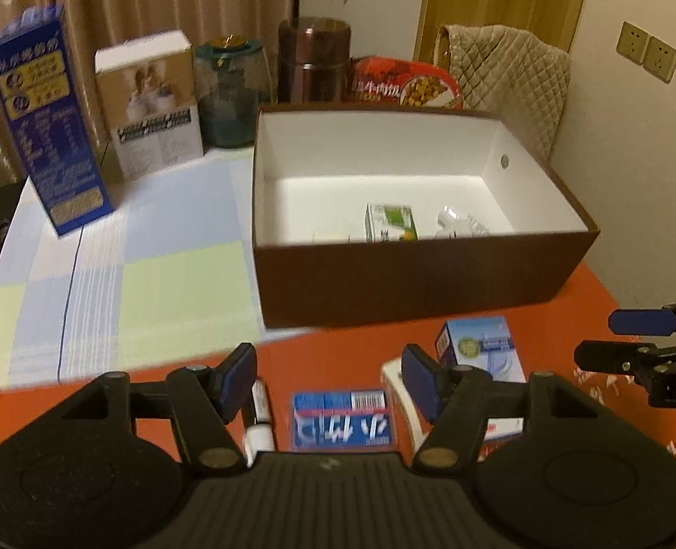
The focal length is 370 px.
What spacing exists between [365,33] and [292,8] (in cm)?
58.0

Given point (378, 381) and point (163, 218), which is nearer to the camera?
point (378, 381)

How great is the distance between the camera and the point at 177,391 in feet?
0.276

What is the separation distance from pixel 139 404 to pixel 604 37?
1.098 m

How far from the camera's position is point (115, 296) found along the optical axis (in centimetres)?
36.4

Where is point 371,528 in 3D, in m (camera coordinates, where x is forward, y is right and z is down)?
(0.046, 0.005, 0.037)

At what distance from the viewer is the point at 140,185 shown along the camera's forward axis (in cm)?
48.4

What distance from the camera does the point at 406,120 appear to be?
18.13 inches

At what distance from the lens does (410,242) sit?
282 mm

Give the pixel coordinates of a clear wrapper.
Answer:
[458, 225]

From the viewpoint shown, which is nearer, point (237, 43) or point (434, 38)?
point (237, 43)

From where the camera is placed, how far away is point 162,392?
8.8cm

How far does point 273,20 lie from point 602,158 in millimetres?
1242

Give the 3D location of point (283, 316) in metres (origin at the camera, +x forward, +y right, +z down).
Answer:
(0.341, -0.051, 0.038)

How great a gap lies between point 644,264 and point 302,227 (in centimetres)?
87.9

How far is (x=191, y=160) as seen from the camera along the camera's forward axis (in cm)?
52.6

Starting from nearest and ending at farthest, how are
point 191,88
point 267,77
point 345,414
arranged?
point 345,414 < point 191,88 < point 267,77

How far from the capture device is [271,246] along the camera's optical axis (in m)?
0.268
